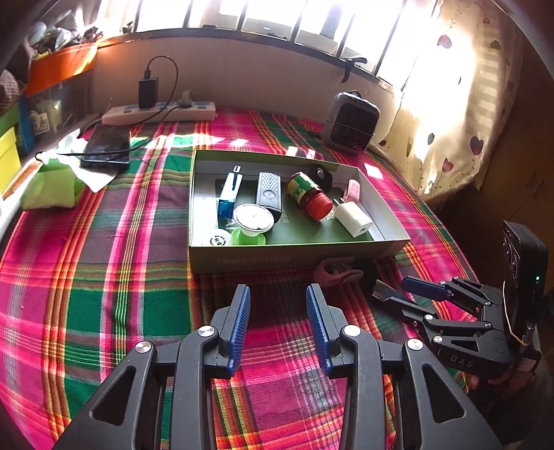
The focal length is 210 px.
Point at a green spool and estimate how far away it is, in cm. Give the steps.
Position in the image: (250, 223)
Endpoints: (238, 224), (273, 224)
Span in the image = 273 − 238 = 35 px
Real span ≈ 2.9 cm
Distance from the camera = focal length × real span / span in the image = 210 × 2.9 / 35 = 17.4 cm
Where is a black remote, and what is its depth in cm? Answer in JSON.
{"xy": [268, 188], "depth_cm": 22.6}
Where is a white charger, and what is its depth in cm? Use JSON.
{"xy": [353, 217], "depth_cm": 23.9}
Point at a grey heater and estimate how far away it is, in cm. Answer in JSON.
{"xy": [350, 123], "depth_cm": 39.6}
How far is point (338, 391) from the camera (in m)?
0.127
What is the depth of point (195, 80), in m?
0.404
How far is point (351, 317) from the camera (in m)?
0.174
